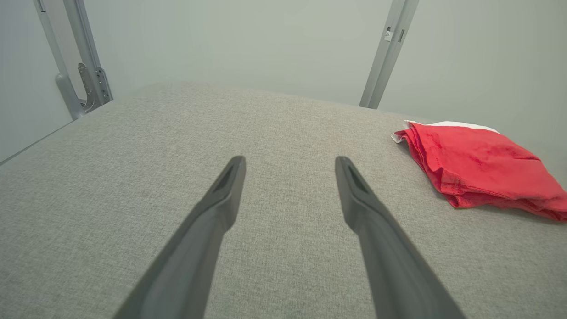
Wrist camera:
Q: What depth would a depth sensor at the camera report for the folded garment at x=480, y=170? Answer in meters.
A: 0.251 meters
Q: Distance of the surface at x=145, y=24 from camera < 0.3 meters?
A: no
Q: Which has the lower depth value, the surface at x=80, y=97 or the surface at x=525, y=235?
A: the surface at x=525, y=235
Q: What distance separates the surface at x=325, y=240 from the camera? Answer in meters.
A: 0.196 meters
